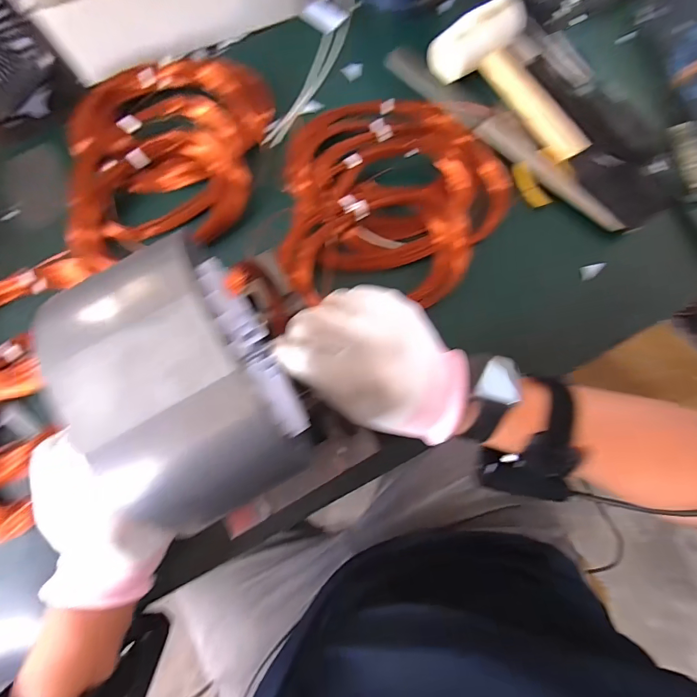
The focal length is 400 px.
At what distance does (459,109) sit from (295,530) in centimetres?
51.3

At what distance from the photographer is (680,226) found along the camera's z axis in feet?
1.213

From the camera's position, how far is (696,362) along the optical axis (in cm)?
68.6

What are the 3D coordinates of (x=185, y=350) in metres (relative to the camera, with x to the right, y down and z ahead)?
(-0.068, 0.001, 0.166)

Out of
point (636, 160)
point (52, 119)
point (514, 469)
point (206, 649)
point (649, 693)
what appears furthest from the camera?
point (206, 649)

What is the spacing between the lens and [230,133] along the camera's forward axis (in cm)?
37.7

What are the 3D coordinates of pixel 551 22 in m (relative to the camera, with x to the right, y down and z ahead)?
(0.213, -0.343, 0.415)

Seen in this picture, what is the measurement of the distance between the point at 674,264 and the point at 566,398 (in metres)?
0.215

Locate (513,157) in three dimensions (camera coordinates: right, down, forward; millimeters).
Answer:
(162, -187, 388)

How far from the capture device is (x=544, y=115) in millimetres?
374

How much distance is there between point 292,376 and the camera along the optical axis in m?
0.267

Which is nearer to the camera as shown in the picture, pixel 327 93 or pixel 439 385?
pixel 439 385

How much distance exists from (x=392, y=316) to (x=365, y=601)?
0.305 m

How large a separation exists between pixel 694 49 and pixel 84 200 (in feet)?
1.978

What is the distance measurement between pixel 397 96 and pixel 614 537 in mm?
704

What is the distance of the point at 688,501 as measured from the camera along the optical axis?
280 millimetres

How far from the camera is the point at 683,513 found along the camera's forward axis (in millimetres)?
282

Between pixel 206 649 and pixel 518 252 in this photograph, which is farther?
pixel 206 649

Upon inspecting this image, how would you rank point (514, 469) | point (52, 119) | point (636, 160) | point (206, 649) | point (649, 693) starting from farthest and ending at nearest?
point (206, 649), point (52, 119), point (636, 160), point (514, 469), point (649, 693)

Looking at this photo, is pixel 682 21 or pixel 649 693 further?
pixel 682 21

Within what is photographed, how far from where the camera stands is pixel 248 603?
46.8 centimetres

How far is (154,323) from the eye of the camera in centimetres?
16.7

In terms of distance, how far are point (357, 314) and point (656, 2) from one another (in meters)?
0.475
